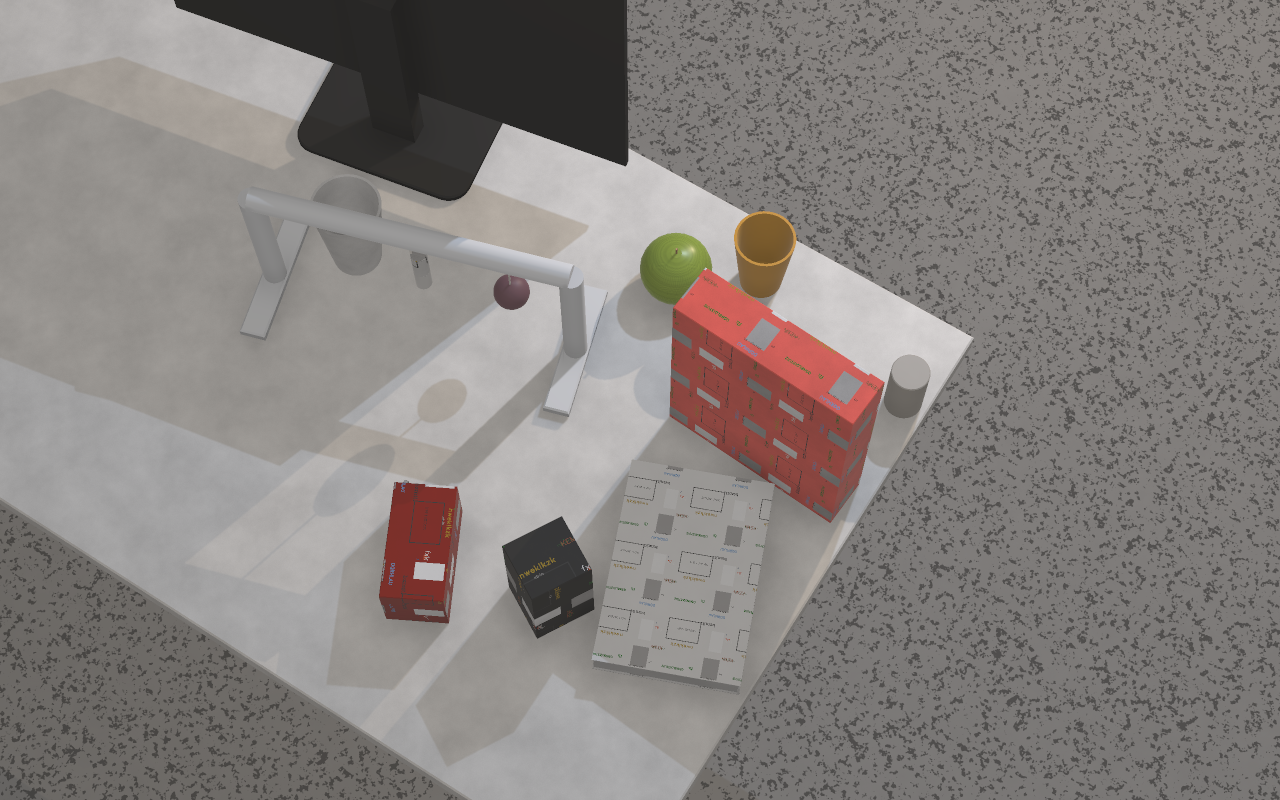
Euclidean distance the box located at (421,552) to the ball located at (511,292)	0.30 m
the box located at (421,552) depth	2.22 m
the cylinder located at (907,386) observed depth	2.30 m
